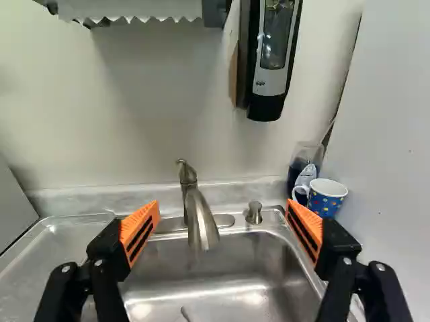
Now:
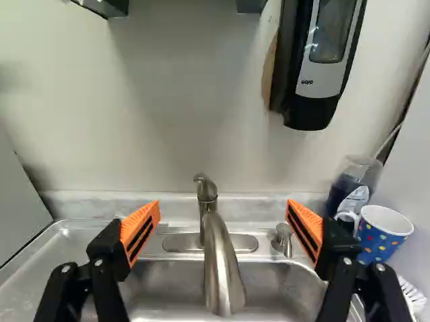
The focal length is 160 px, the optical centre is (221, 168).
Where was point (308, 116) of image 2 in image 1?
[264, 110]
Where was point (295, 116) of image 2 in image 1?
[254, 110]
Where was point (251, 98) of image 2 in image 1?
[220, 97]
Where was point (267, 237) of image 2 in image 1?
[243, 214]
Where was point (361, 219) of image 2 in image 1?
[310, 189]
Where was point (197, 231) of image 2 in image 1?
[182, 214]
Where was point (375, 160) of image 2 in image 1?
[320, 144]
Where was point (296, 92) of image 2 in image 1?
[253, 92]
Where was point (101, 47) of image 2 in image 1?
[85, 53]
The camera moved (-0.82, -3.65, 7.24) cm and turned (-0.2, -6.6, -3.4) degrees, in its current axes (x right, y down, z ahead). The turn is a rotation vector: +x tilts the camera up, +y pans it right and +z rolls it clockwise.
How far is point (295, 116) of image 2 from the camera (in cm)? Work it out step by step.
In image 1: (254, 110)
Lens distortion: small
With the camera's turn undone = (254, 110) rotated by (0.2, 6.6, 3.4) degrees = (277, 110)
Disparity in x = 277 - 295 = -18 px
Pixels from centre = 277 - 221 = 56 px
Depth = (focal length · move right - pixels from centre · move ahead) / disparity = (160 · (-0.82) - 56 · 7.24) / (-18) = (-131.2 - 405.44) / (-18) = -536.64 / (-18) = 29.8 cm
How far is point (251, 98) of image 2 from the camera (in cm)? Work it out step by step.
In image 1: (220, 97)
Lens distortion: small
With the camera's turn undone = (220, 97) rotated by (0.2, 6.6, 3.4) degrees = (243, 96)
Disparity in x = 243 - 251 = -8 px, too small to triangulate
Depth ≈ 37.2 cm
